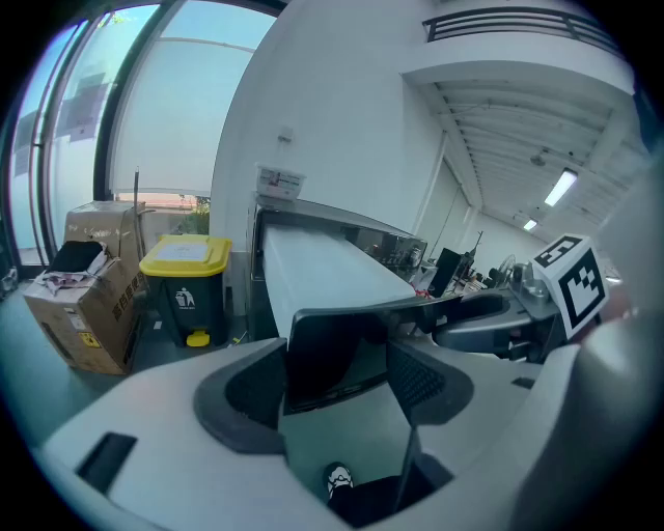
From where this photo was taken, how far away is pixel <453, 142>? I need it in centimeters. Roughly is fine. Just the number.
171

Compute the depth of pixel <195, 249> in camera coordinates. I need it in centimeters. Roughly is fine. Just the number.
55

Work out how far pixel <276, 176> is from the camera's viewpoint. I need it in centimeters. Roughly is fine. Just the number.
42

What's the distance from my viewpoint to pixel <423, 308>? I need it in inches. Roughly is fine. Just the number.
4

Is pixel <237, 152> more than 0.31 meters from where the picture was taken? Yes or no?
Yes

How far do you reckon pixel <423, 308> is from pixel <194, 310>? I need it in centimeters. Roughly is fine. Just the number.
87

